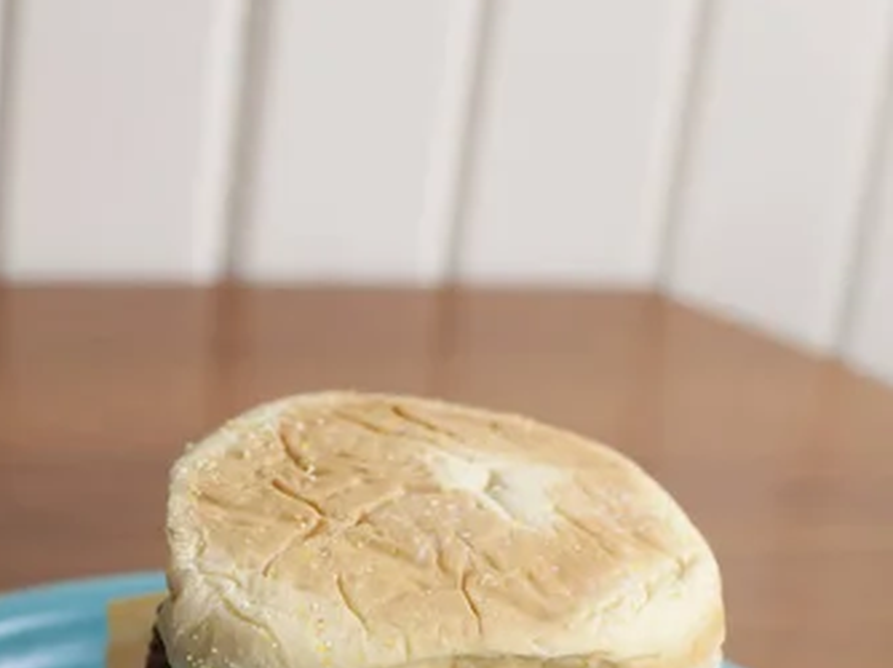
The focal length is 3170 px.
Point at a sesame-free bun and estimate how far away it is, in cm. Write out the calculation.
Pixel: (434, 575)
Edges: (172, 543), (723, 618)
Size in the image = √((723 - 172)² + (618 - 543)²) = 556 px
Physical size ≈ 9.6 cm
Depth = focal length × physical size / size in the image = 3170 × 9.6 / 556 = 54.7 cm
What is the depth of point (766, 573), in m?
0.730
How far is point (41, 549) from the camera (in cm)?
69.5
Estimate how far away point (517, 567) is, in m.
0.548
